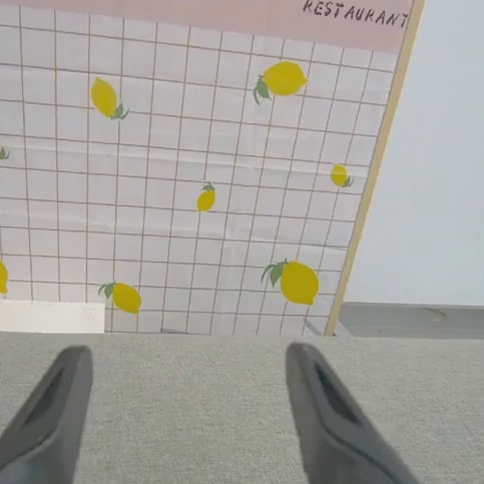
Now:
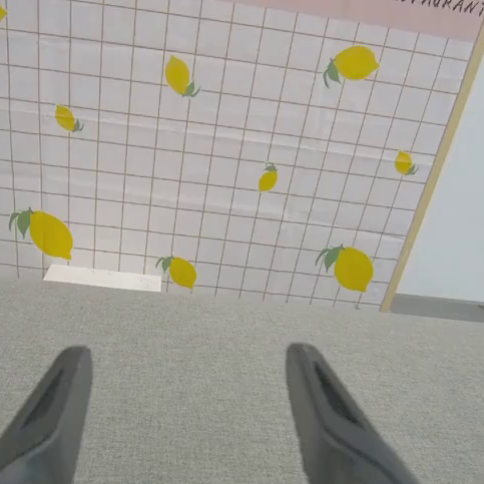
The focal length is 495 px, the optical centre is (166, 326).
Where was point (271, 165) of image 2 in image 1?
[208, 185]
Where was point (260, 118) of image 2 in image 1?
[193, 138]
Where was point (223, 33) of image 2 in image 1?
[149, 53]
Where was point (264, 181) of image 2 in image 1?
[202, 201]
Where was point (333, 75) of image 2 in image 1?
[262, 92]
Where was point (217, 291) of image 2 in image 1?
[164, 314]
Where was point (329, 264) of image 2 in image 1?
[274, 279]
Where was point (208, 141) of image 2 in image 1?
[142, 163]
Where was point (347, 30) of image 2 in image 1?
[273, 46]
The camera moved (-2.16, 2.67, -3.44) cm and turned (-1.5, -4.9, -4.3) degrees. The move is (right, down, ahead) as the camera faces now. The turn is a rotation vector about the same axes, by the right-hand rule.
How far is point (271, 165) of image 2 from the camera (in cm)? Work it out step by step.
Match in image 1: (208, 185)
Lens distortion: small
With the camera's turn undone = (208, 185) rotated by (1.5, 4.9, 4.3) degrees = (263, 174)
Disparity in y = 174 − 165 = 9 px, too small to triangulate
Depth ≈ 87.4 cm
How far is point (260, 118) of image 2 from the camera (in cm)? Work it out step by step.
Match in image 1: (193, 138)
Lens distortion: small
With the camera's turn undone = (193, 138) rotated by (1.5, 4.9, 4.3) degrees = (251, 125)
Disparity in x = 251 − 260 = -9 px, too small to triangulate
Depth ≈ 83.3 cm
